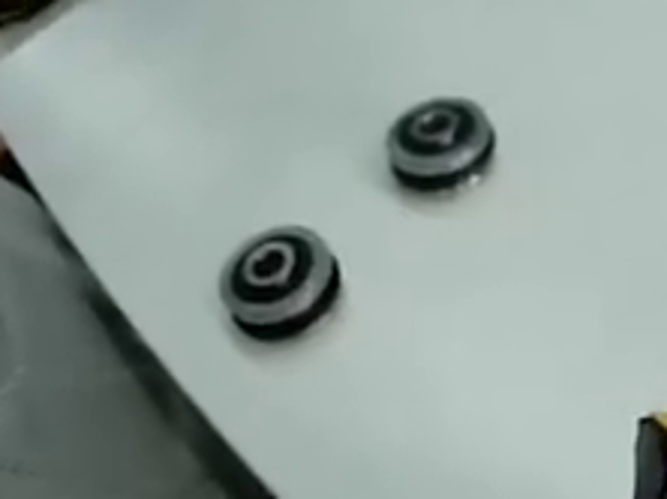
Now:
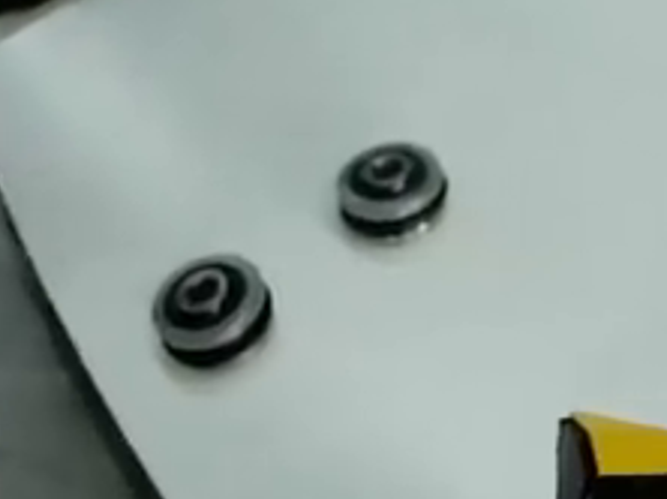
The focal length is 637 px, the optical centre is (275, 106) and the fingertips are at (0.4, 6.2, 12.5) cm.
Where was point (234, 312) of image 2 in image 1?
[302, 283]
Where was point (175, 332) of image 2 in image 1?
[246, 307]
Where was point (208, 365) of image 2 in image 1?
[283, 337]
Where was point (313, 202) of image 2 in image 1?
[364, 163]
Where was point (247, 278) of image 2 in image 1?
[312, 247]
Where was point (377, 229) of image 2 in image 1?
[429, 184]
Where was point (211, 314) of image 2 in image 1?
[280, 286]
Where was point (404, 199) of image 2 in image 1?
[453, 153]
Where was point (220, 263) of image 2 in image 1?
[283, 235]
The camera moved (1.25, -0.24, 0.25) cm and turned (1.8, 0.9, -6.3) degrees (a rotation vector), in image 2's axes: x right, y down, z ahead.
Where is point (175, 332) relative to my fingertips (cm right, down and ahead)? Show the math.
Match in image 1: (246, 307)
Lens distortion: too large to triangulate
Estimated depth ≈ 20.7 cm
Right of the camera ≈ -3.4 cm
Down from the camera ≈ 7.7 cm
From the fingertips = (right, down, depth) - fingertips = (-3.4, 7.7, 20.7) - (0.4, 6.2, 12.5) = (-3.8, 1.5, 8.2) cm
Between the fingers? no
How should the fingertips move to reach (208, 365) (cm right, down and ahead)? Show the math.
Match in image 1: (283, 337)
Lens distortion: too large to triangulate
Estimated depth ≈ 20.6 cm
Right of the camera ≈ -2.3 cm
Down from the camera ≈ 8.9 cm
From the fingertips = (right, down, depth) - fingertips = (-2.3, 8.9, 20.6) - (0.4, 6.2, 12.5) = (-2.7, 2.7, 8.1) cm
Between the fingers? no
